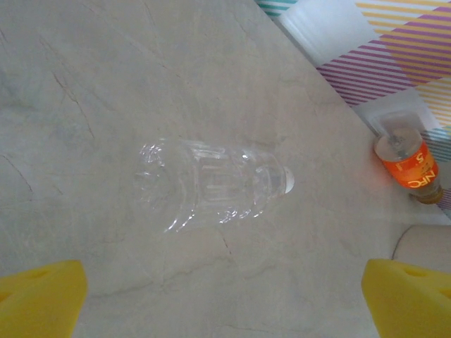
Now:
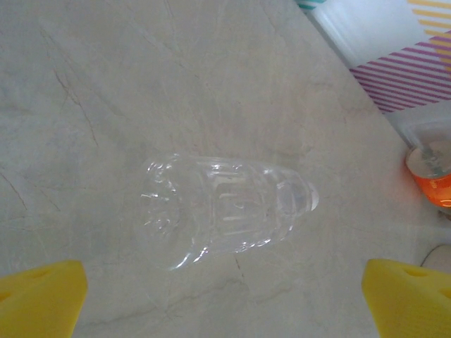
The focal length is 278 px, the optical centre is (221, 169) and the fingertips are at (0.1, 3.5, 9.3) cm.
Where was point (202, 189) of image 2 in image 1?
[188, 167]
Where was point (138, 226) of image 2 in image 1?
[133, 203]
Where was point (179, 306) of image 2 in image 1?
[173, 281]
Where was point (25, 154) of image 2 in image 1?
[30, 145]
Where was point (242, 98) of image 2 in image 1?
[220, 94]
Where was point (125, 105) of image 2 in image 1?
[116, 101]
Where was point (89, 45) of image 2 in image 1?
[83, 50]
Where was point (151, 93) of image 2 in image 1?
[138, 90]
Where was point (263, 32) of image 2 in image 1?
[236, 36]
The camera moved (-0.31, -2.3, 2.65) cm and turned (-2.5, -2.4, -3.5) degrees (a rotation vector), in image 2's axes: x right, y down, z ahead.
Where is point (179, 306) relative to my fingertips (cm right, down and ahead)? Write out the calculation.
Same point in image 1: (173, 281)
Lens distortion: small
Without the rotation = (173, 281) rotated by (2.5, 2.4, 3.5) degrees = (179, 264)
Disparity in y = 264 - 306 = -42 px
Pixels from centre = 264 - 169 = 95 px
Depth = (focal length · move down - pixels from centre · move ahead) / disparity = (278 · (-2.3) - 95 · 2.65) / (-42) = (-639.4 - 251.75) / (-42) = -891.15 / (-42) = 21.2 cm
Right of the camera = (x - centre x) · depth / focal length = (179 - 221) · 21.2 / 278 = -3.2 cm
Down from the camera = (y - centre y) · depth / focal length = (306 - 169) · 21.2 / 278 = 10.4 cm
From the fingertips = (right, down, depth) - fingertips = (-3.2, 10.4, 21.2) - (0.1, 3.5, 9.3) = (-3.3, 6.9, 11.9) cm
Between the fingers? no
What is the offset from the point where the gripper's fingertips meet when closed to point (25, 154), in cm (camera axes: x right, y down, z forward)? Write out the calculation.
Same point in image 1: (30, 145)
Lens distortion: small
Without the rotation = (30, 145) rotated by (2.5, 2.4, 3.5) degrees = (48, 123)
Disparity in y = 123 - 154 = -31 px
Pixels from centre = 123 - 169 = -46 px
Depth = (focal length · move down - pixels from centre · move ahead) / disparity = (278 · (-2.3) - (-46) · 2.65) / (-31) = (-639.4 - (-121.9)) / (-31) = -517.5 / (-31) = 16.7 cm
Right of the camera = (x - centre x) · depth / focal length = (25 - 221) · 16.7 / 278 = -11.8 cm
Down from the camera = (y - centre y) · depth / focal length = (154 - 169) · 16.7 / 278 = -0.9 cm
From the fingertips = (right, down, depth) - fingertips = (-11.8, -0.9, 16.7) - (0.1, 3.5, 9.3) = (-11.9, -4.4, 7.4) cm
Between the fingers? no
